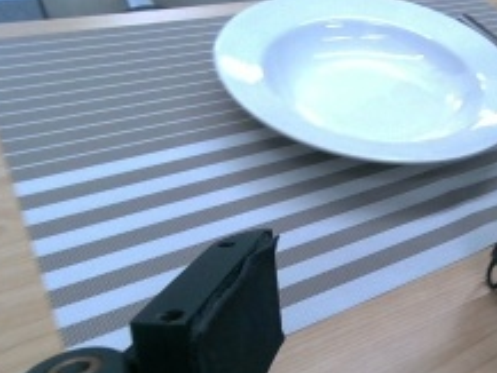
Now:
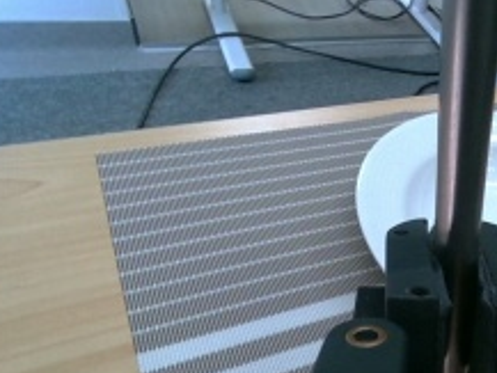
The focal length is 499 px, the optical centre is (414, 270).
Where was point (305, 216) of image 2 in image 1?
[179, 85]
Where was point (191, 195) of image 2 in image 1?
[67, 71]
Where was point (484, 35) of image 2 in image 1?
moved
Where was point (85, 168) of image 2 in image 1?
out of view
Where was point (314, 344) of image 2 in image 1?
[184, 173]
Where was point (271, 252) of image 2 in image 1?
[145, 111]
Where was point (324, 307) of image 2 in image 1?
[194, 148]
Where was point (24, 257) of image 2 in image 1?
out of view
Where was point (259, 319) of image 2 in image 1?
[133, 156]
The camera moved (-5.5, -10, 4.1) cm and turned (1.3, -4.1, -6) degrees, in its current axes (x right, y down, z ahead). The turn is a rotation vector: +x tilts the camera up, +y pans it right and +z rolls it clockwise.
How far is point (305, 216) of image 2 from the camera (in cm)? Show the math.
Same point in image 1: (179, 85)
Lens distortion: small
With the camera's turn undone = (179, 85) rotated by (-1.3, 4.1, 6) degrees = (242, 82)
Parallax in y = 82 - 216 = -134 px
Pixels from centre = 82 - 270 = -188 px
Depth = (focal length × move down - pixels from centre × move ahead) / parallax = (499 × (-10) - (-188) × 4.1) / (-134) = (-4990 - (-770.8)) / (-134) = -4219.2 / (-134) = 31.5 cm
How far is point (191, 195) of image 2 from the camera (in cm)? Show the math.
Same point in image 1: (67, 71)
Lens distortion: small
With the camera's turn undone = (67, 71) rotated by (-1.3, 4.1, 6) degrees = (141, 61)
Parallax in y = 61 - 195 = -134 px
Pixels from centre = 61 - 270 = -209 px
Depth = (focal length × move down - pixels from centre × move ahead) / parallax = (499 × (-10) - (-209) × 4.1) / (-134) = (-4990 - (-856.9)) / (-134) = -4133.1 / (-134) = 30.8 cm
